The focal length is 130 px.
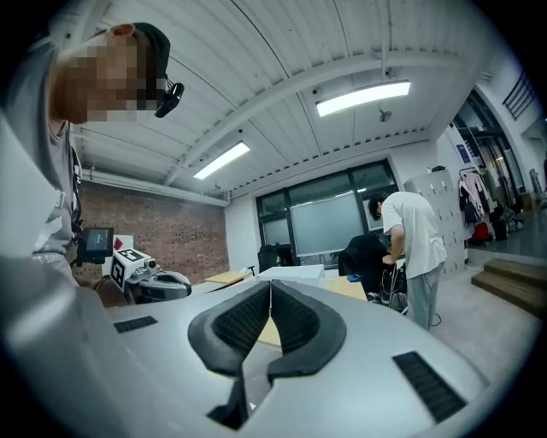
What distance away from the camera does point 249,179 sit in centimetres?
344.6

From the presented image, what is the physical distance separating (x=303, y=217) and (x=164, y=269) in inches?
140.82

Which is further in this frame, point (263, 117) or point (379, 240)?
point (263, 117)

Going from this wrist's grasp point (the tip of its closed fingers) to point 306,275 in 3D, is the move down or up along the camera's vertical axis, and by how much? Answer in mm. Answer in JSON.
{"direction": "down", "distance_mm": 309}

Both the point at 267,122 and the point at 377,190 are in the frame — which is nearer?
the point at 267,122

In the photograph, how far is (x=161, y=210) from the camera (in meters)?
2.489

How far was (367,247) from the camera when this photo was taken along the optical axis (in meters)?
1.275

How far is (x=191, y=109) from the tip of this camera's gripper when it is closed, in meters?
2.087

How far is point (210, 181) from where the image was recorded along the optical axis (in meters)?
3.188

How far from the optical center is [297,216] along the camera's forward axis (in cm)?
340.1

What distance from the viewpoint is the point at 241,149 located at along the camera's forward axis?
1708 millimetres

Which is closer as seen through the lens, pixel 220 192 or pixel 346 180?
pixel 346 180

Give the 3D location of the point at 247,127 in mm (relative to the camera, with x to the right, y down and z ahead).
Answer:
(-368, -1394, 1756)

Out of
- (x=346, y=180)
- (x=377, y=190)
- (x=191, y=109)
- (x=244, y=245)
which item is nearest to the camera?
(x=191, y=109)

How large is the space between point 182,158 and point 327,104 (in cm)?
246.6

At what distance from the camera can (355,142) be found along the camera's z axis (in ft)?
7.421

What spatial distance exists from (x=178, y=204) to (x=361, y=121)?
435.6 cm

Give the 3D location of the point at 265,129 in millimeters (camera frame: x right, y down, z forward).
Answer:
(-93, -1419, 1847)

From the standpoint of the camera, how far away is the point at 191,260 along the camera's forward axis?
2.918 meters

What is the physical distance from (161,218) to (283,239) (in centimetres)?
310.4

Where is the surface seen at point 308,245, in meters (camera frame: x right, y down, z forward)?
(0.959, 0.694, 3.174)

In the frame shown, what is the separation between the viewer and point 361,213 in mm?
2580

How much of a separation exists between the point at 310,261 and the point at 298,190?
1.916 metres

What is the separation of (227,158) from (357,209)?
2896mm

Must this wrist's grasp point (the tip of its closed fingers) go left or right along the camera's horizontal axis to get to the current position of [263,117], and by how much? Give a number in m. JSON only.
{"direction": "left", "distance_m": 0.102}

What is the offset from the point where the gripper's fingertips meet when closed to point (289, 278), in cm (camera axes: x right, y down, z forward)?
(12.4, 33.9, 67.9)

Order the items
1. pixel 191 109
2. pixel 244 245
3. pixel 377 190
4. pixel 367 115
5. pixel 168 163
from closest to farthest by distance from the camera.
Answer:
1. pixel 191 109
2. pixel 367 115
3. pixel 168 163
4. pixel 377 190
5. pixel 244 245
